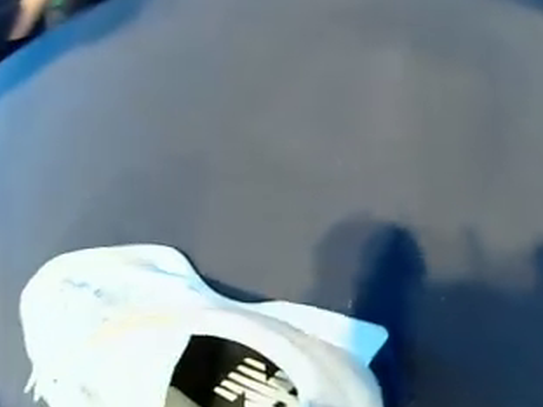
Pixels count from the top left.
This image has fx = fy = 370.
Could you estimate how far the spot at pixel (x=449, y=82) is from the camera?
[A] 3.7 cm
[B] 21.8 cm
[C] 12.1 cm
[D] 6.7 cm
[B] 21.8 cm
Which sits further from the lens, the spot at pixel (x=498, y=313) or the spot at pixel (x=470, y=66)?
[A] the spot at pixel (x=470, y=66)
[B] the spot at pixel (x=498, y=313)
[A] the spot at pixel (x=470, y=66)
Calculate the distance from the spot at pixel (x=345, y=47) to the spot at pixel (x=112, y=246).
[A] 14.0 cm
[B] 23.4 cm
[B] 23.4 cm
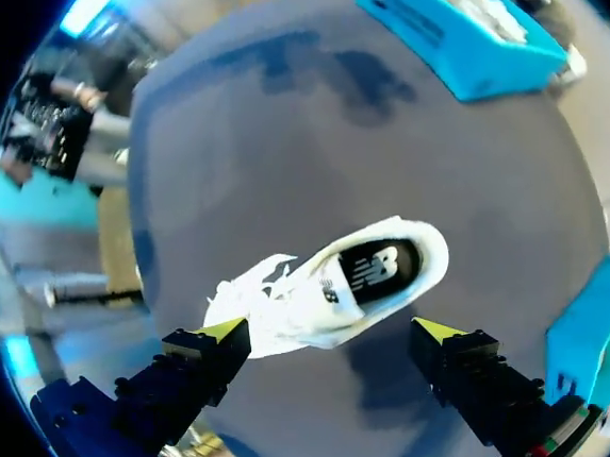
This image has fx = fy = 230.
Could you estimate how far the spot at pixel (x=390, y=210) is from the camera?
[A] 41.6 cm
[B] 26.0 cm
[B] 26.0 cm
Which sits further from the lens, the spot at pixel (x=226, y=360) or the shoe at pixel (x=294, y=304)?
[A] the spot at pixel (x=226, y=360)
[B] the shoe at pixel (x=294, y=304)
[B] the shoe at pixel (x=294, y=304)
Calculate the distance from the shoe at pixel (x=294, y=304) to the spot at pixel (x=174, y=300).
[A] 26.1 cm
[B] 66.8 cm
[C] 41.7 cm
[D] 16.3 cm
[A] 26.1 cm
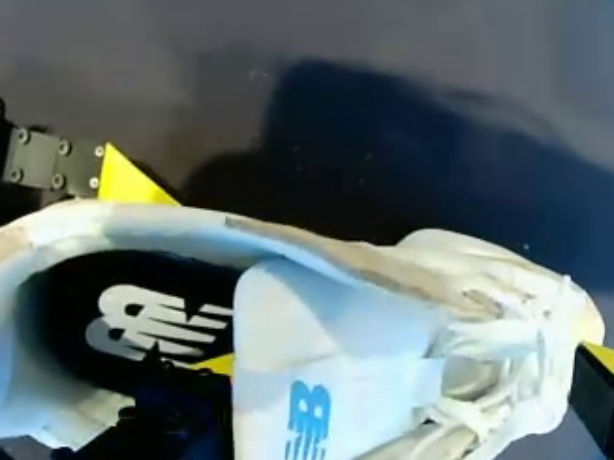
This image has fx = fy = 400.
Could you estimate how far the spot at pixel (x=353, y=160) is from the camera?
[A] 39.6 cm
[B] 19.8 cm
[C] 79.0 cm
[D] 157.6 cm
[B] 19.8 cm
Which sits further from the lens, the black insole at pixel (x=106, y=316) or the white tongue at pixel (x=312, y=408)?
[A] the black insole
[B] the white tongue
[A] the black insole
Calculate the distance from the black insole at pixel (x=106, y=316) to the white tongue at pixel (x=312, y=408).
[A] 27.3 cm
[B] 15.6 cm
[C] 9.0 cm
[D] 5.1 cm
[C] 9.0 cm
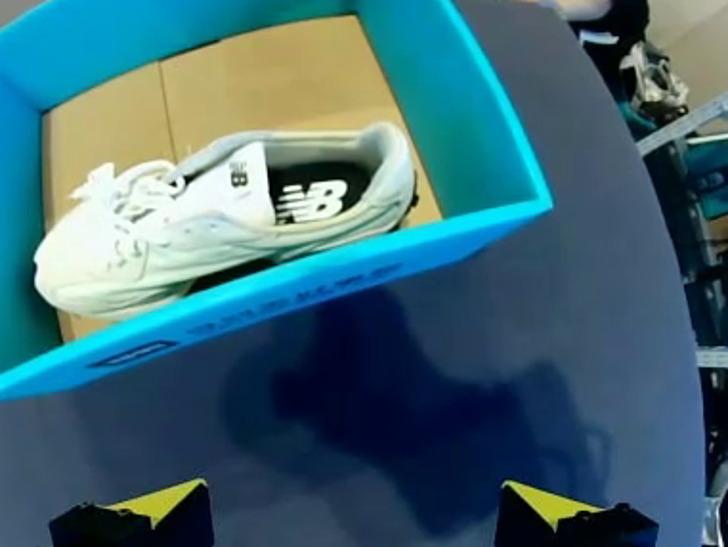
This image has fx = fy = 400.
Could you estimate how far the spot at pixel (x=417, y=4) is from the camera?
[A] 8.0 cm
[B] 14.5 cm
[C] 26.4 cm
[C] 26.4 cm
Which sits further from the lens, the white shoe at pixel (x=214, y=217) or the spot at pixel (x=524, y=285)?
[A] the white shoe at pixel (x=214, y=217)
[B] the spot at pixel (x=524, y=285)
[B] the spot at pixel (x=524, y=285)
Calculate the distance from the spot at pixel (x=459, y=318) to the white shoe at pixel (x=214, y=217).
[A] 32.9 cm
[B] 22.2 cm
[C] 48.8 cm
[B] 22.2 cm
